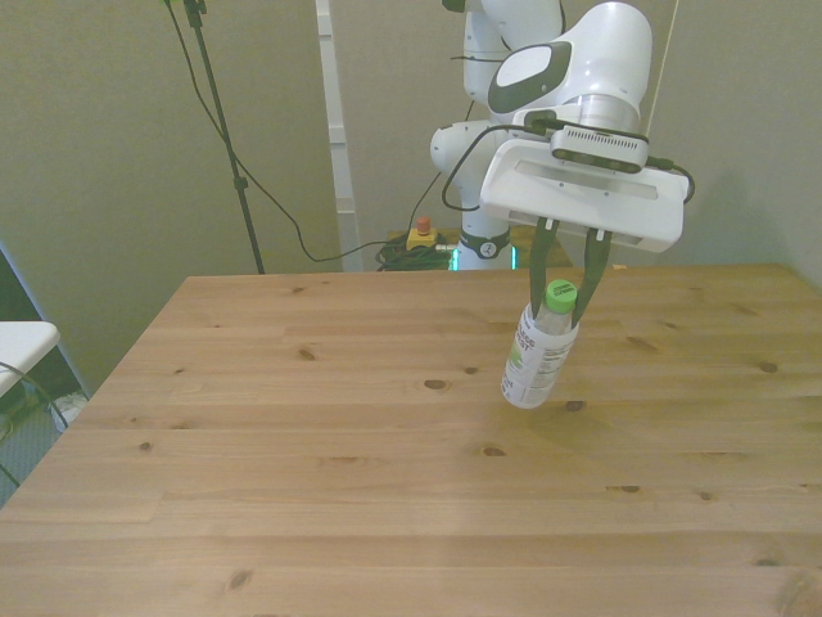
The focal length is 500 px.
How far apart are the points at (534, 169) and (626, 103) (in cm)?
10.6
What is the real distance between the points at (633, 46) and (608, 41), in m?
0.03
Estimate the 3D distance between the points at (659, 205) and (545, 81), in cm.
17.8
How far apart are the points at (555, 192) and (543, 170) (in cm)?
2.8
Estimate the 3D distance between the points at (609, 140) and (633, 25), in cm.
13.4
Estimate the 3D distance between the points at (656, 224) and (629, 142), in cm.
8.6
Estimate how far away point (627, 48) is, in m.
0.51
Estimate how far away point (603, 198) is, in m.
0.50
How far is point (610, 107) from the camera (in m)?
0.49
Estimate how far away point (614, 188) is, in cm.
50.3
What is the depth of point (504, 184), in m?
0.51
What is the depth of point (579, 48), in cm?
53.3
